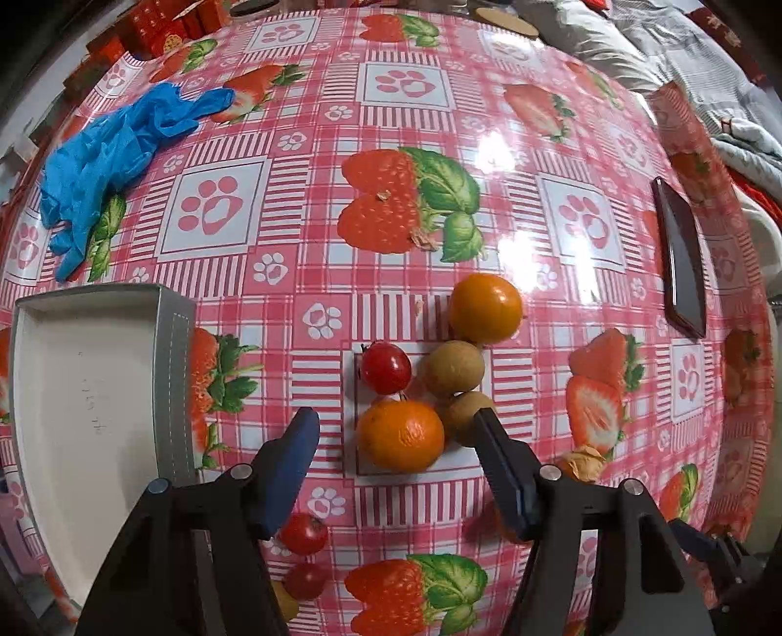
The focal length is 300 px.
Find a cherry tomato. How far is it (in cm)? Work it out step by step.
Position in the image: (385, 367)
Opposite edges: (360, 368), (411, 368)
Size in pixels = 411 - 360 = 51 px
Real size: about 2.3 cm
Depth = focal length * real size / size in pixels = 300 * 2.3 / 51 = 13.5 cm
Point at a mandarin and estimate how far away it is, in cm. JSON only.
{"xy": [401, 435], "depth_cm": 11.3}
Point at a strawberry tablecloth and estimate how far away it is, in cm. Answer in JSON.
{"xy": [405, 112], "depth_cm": 17.5}
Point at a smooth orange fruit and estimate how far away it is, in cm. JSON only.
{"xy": [486, 308], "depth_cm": 12.8}
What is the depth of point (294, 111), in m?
0.167
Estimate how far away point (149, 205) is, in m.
0.147
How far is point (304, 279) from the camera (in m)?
0.150
